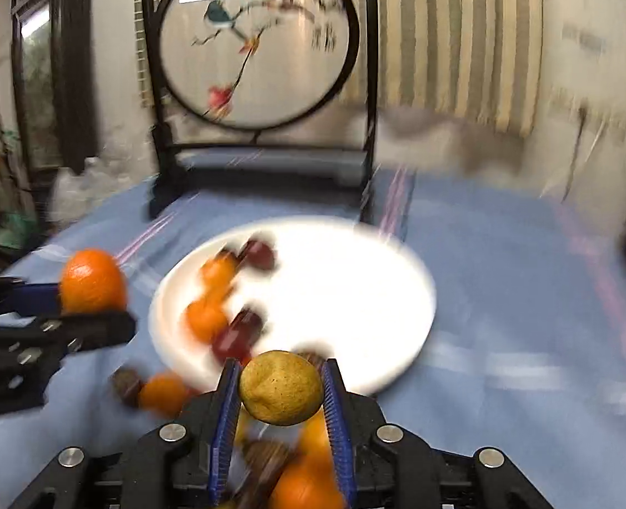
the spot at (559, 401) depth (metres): 0.22
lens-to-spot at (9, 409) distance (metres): 0.06
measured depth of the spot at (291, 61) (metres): 0.43
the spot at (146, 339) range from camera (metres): 0.29
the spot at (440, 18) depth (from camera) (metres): 0.79
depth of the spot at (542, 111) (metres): 0.87
